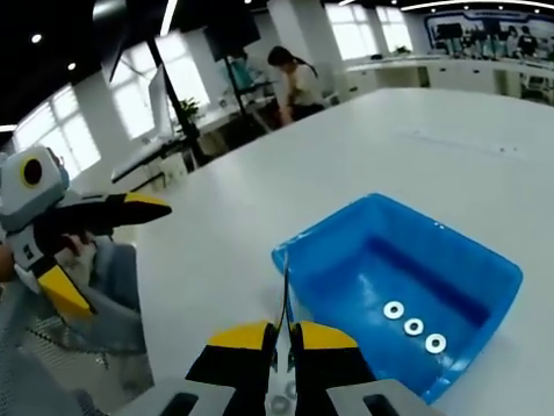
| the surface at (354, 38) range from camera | 4.18 m |
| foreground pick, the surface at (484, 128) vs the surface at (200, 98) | The surface at (484, 128) |
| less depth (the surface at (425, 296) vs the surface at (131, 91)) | The surface at (425, 296) |
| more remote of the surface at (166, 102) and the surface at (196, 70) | The surface at (196, 70) |
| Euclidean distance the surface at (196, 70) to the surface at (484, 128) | 4.24 m |
